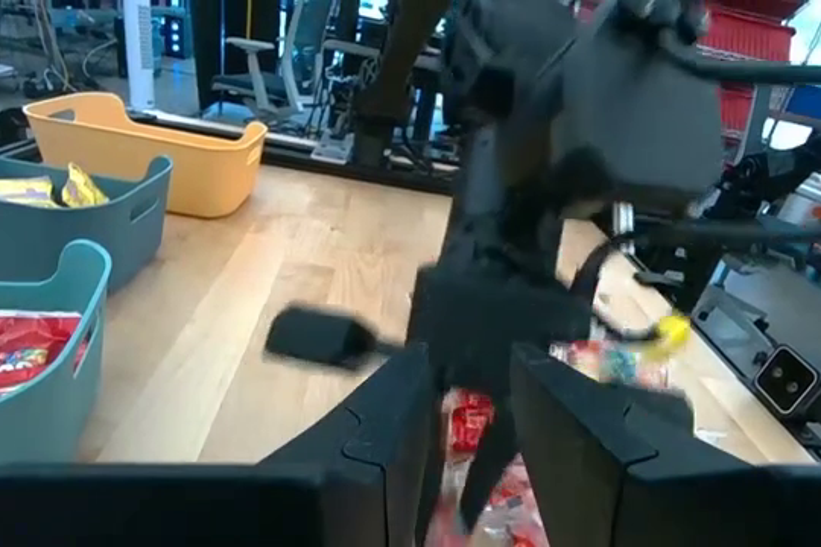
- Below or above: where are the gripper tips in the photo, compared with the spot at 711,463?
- The gripper tips appear above the spot at 711,463 in the photo.
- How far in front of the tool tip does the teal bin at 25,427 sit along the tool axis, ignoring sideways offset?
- Around 5.7 centimetres to go.
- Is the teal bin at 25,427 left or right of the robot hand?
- Pretty sure it's left.
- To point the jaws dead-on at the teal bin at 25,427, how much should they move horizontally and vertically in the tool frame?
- You'd move 16.4 centimetres left and 6.1 centimetres down.
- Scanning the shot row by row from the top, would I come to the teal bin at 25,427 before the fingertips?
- No.
